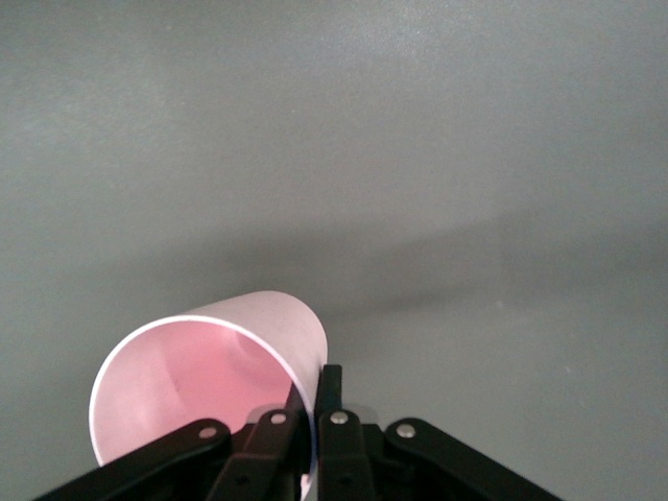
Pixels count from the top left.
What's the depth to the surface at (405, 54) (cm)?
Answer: 26.6 cm
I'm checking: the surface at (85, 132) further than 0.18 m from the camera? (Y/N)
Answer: Y
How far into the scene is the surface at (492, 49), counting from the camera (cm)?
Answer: 26.4 cm
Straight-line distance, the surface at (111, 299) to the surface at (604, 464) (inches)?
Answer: 17.7 in
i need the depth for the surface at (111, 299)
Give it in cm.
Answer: 32.2 cm
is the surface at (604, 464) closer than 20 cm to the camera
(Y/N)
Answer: N
